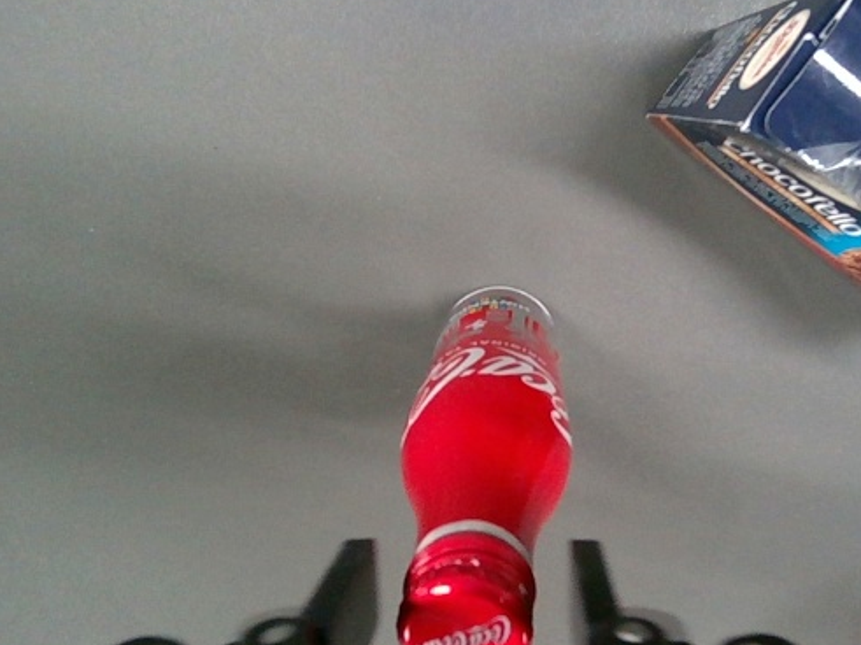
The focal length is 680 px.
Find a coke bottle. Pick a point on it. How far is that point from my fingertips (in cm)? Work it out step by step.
Where the fingertips would meet: pixel (464, 574), depth: about 15.5 cm
Coke bottle: pixel (488, 442), depth: about 18.2 cm
Ahead = object depth - fingertip depth = 18.2 - 15.5 = 2.7 cm
Right of the fingertips: about 0.5 cm
Down from the fingertips: about -2.6 cm
Distance = sqrt(ahead^2 + right^2 + down^2) = sqrt(2.7^2 + 0.5^2 + (-2.6)^2) = 3.8 cm
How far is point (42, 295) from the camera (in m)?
0.30
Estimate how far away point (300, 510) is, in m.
0.34
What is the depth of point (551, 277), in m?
0.30
